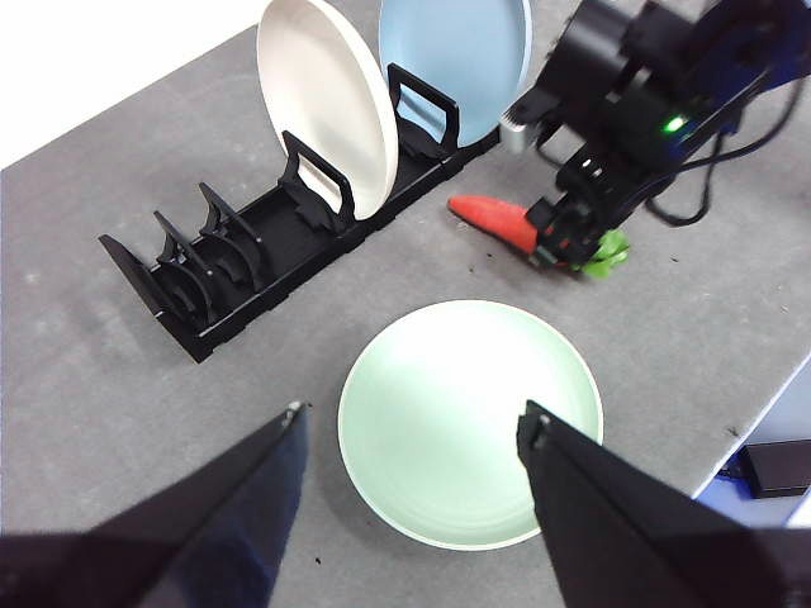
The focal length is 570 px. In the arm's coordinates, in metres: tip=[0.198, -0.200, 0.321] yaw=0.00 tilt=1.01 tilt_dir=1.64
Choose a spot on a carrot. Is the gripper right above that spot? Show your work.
Carrot: at (496, 223)
Spot straight below the gripper: below the picture
Gap right in the picture ≈ 0.047 m
Gap up in the picture ≈ 0.334 m
Picture right, in the arm's axes = (cos(yaw), sin(yaw)) = (cos(0.00), sin(0.00)) = (1.000, 0.000)
Picture up, in the arm's axes = (-sin(yaw), cos(yaw)) = (0.000, 1.000)
Move = gap right · picture right + gap up · picture up = 0.047 · (1.000, 0.000) + 0.334 · (0.000, 1.000) = (0.047, 0.334) m
Goal = tip + move = (0.198, -0.200) + (0.047, 0.334) = (0.245, 0.134) m
Distance to move = √(0.047² + 0.334²) = 0.337 m
Lined up (within 0.02 m)? 0.337 ≥ 0.02, so no
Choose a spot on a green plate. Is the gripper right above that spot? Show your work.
Green plate: at (472, 422)
Spot straight below the gripper: below the picture
Gap right in the picture ≈ 0.010 m
Gap up in the picture ≈ 0.142 m
Picture right, in the arm's axes = (cos(yaw), sin(yaw)) = (cos(0.00), sin(0.00)) = (1.000, 0.000)
Picture up, in the arm's axes = (-sin(yaw), cos(yaw)) = (0.000, 1.000)
Move = gap right · picture right + gap up · picture up = 0.010 · (1.000, 0.000) + 0.142 · (0.000, 1.000) = (0.010, 0.142) m
Goal = tip + move = (0.198, -0.200) + (0.010, 0.142) = (0.208, -0.058) m
Distance to move = √(0.010² + 0.142²) = 0.142 m
Lined up (within 0.02 m)? 0.142 ≥ 0.02, so no
